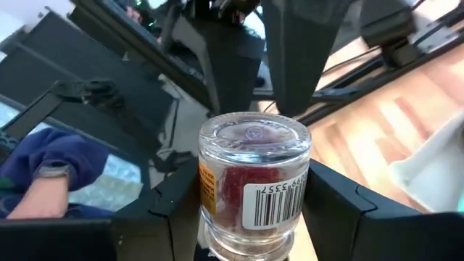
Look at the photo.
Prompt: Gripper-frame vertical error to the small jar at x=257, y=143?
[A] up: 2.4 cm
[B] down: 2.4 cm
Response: A

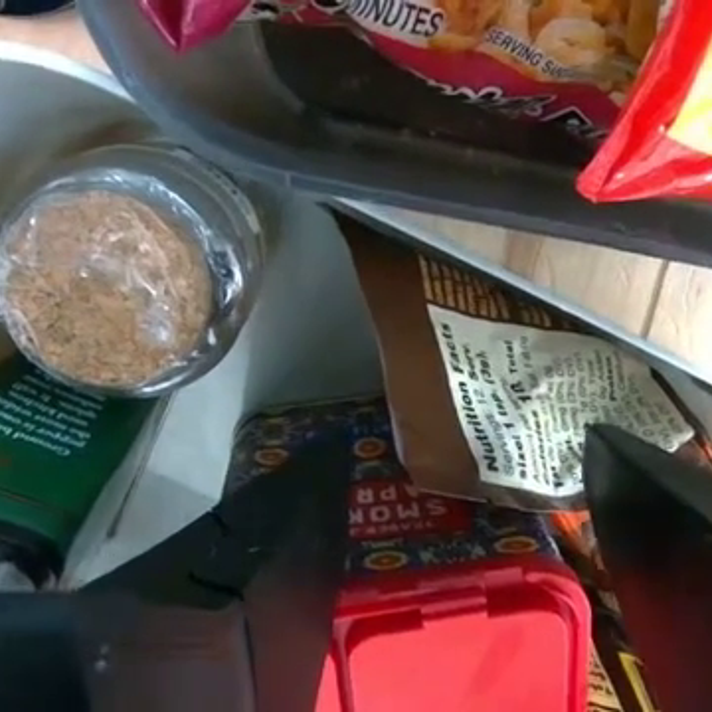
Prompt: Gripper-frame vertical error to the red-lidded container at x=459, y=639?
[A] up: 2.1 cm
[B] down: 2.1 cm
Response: B

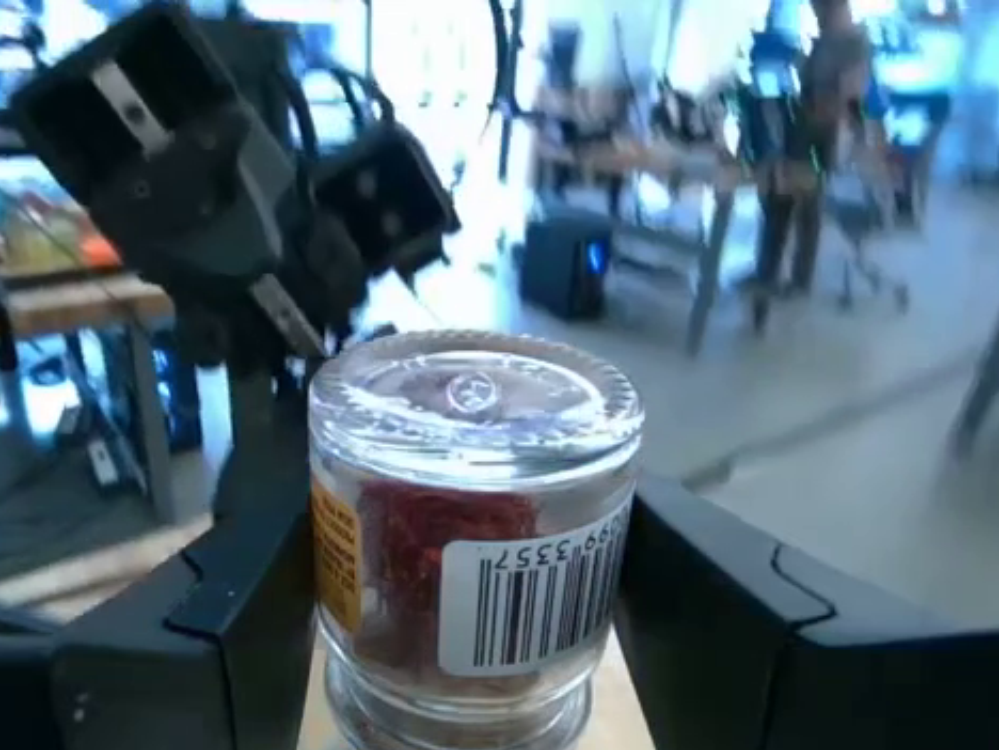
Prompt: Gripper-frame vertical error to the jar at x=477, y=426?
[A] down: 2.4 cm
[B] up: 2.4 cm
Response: B

